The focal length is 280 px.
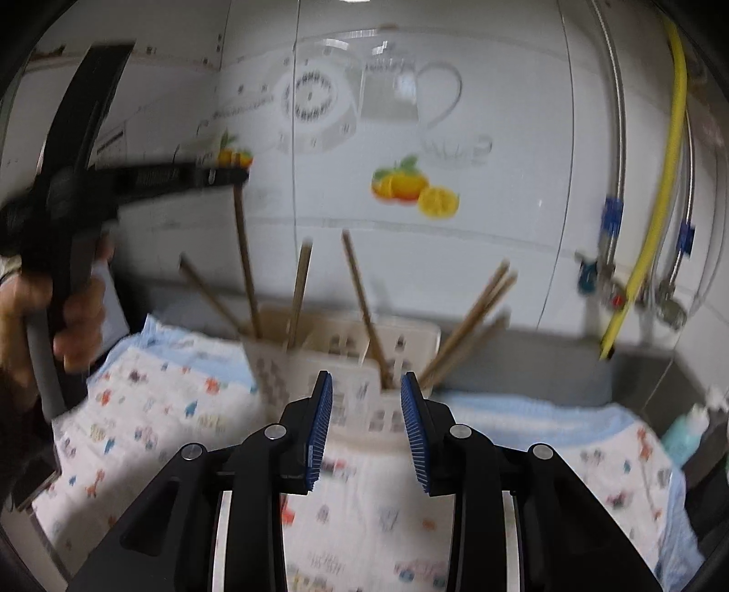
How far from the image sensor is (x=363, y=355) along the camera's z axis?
299 mm

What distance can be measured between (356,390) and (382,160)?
0.241 meters

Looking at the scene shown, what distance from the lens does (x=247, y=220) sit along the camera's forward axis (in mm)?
355

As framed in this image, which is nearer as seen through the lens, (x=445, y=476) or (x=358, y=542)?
(x=445, y=476)

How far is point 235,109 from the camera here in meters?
0.277

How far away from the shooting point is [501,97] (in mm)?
207

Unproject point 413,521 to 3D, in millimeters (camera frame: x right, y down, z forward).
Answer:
(49, 210, 218)

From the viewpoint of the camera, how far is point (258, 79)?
0.823 feet

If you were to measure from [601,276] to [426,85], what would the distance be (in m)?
0.284

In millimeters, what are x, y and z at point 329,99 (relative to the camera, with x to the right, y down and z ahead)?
(-39, -242, 254)

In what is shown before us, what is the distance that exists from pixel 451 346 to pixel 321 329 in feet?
0.450

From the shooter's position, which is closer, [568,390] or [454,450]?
[454,450]

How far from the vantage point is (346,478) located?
26.5 centimetres

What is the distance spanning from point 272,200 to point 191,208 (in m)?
0.163

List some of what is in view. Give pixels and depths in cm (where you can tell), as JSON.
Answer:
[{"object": "holder", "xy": [346, 354]}, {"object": "patterned cloth", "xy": [150, 409], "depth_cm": 31.3}]

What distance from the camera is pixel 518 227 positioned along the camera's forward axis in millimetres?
273

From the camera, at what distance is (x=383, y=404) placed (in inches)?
9.89

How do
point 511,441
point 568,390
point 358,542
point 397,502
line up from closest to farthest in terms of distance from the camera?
1. point 358,542
2. point 397,502
3. point 511,441
4. point 568,390
